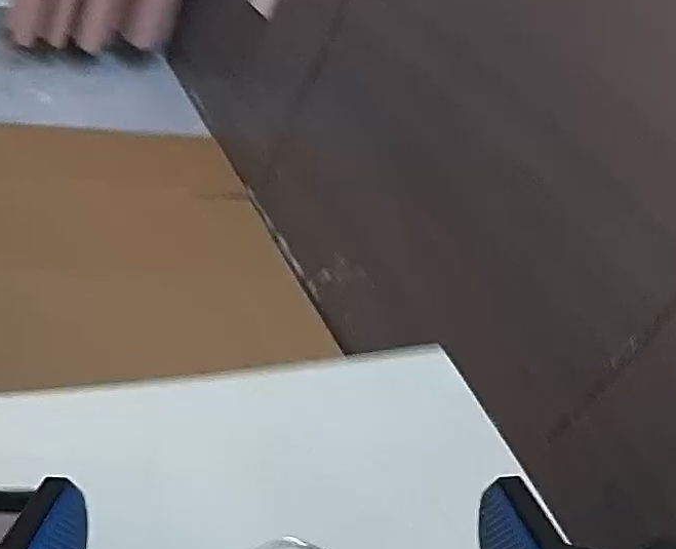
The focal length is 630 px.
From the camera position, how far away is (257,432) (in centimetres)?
29.8

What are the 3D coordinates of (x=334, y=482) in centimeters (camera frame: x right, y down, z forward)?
(0.0, 10.1, 29.5)

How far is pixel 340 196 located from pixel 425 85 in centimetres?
25.0

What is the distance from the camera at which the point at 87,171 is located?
1.133 meters

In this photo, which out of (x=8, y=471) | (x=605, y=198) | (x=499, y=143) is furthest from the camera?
(x=499, y=143)

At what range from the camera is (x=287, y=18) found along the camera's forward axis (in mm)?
1178

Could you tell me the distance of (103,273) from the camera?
0.953 m

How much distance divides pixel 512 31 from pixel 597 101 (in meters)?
0.165

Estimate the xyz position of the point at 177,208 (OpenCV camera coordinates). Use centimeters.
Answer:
(-29.9, -12.6, 116.0)

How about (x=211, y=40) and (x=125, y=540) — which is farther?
(x=211, y=40)

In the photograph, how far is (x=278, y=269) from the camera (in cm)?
115.1

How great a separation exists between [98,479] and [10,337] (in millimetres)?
643

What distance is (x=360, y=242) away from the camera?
1018mm

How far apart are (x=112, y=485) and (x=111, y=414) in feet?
0.123

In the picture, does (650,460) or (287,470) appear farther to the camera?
(650,460)

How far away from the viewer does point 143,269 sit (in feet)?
3.275

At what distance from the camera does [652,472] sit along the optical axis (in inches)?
24.28

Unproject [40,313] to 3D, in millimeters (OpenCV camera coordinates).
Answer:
(-427, 53, 838)

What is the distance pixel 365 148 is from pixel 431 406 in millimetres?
700

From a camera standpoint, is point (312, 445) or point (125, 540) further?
point (312, 445)

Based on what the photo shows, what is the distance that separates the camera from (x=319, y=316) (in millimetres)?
1100

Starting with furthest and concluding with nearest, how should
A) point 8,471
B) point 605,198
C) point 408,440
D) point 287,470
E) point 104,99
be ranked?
point 104,99 > point 605,198 > point 408,440 > point 287,470 > point 8,471

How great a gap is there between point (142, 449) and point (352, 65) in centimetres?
88.5
